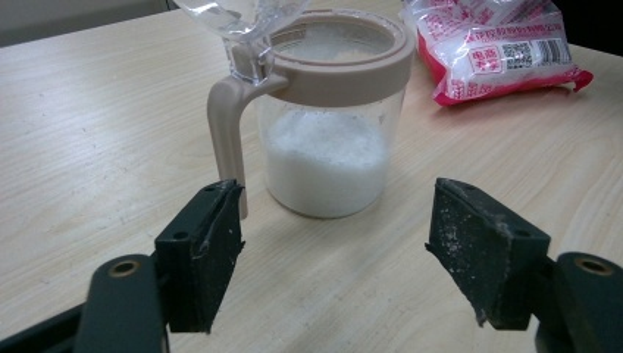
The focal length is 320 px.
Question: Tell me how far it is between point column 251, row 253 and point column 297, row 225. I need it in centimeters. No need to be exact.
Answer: roughly 3 centimeters

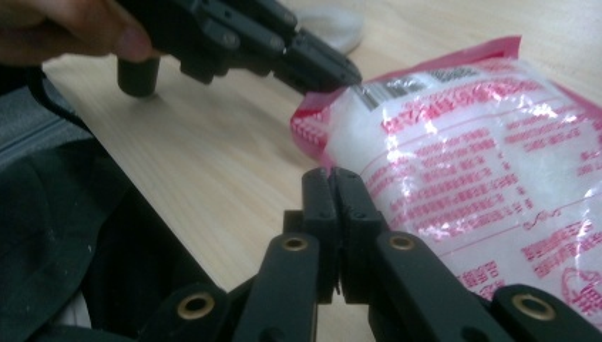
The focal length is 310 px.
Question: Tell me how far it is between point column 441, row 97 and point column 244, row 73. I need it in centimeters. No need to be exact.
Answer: roughly 14 centimeters

